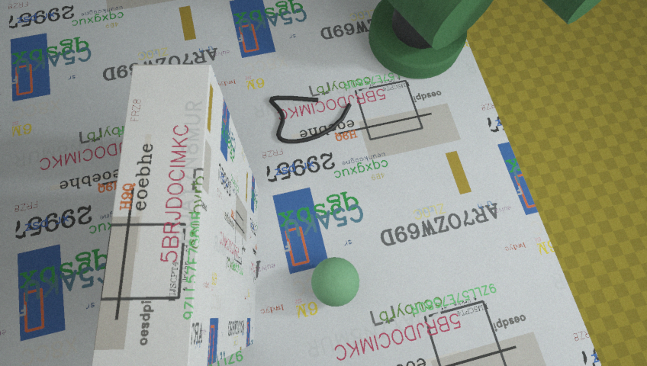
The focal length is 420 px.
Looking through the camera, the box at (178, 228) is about 24 centimetres away.
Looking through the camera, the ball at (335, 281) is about 46 centimetres away.
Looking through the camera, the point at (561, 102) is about 147 centimetres away.
